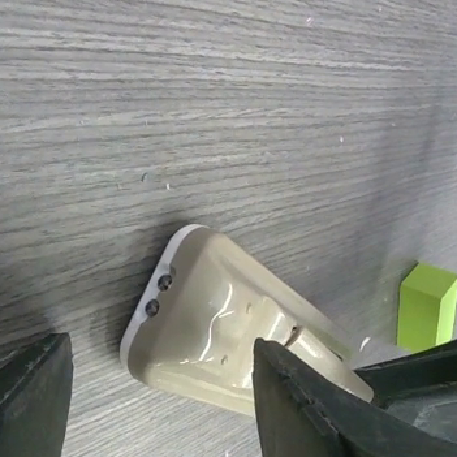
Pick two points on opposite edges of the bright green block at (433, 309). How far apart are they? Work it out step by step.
Physical size: about 3.1 cm
Edge pixels: (399, 305), (455, 312)
Size in pixels = sqrt((455 - 399)^2 + (312 - 305)^2) = 56 px
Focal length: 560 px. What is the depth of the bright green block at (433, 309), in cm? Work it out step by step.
Depth = focal length * physical size / size in pixels = 560 * 3.1 / 56 = 31.0 cm
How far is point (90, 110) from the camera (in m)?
0.14
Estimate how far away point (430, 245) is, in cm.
33.5
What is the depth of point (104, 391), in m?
0.17
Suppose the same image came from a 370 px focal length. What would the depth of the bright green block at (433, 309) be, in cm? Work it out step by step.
Depth = focal length * physical size / size in pixels = 370 * 3.1 / 56 = 20.5 cm
